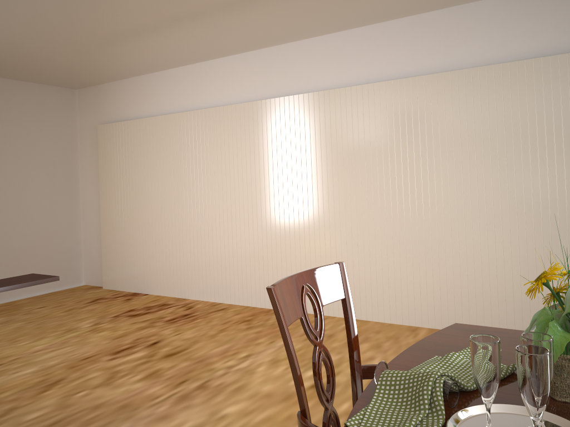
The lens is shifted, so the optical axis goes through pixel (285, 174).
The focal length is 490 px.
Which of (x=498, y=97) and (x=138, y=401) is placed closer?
(x=138, y=401)

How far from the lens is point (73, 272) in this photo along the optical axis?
19.8ft

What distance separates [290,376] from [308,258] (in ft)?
4.88

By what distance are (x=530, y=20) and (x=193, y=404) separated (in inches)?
130

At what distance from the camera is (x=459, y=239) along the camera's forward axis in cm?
366

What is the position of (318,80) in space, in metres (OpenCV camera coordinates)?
(0.29, -0.83, 4.37)

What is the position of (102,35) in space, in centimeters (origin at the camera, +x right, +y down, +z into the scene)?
(-152, -115, 410)

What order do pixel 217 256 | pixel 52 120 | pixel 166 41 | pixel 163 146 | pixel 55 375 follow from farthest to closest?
pixel 52 120 → pixel 163 146 → pixel 217 256 → pixel 166 41 → pixel 55 375

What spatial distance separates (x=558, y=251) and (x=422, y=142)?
1200 mm

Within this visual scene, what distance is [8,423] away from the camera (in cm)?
249

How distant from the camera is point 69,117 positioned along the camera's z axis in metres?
6.09

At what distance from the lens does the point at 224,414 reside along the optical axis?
249cm

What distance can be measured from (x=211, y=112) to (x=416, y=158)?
7.02ft

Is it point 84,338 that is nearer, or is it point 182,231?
point 84,338

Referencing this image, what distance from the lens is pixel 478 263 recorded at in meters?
3.59

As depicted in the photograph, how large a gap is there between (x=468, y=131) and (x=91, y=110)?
14.7ft

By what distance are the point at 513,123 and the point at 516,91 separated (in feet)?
0.74

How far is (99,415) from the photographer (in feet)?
8.34

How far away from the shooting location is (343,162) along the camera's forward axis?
4.16 meters

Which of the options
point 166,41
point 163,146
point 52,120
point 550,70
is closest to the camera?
point 550,70

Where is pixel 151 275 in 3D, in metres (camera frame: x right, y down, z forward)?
(-1.47, 1.11, 5.40)

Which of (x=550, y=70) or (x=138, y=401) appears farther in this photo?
(x=550, y=70)

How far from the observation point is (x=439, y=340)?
118 cm
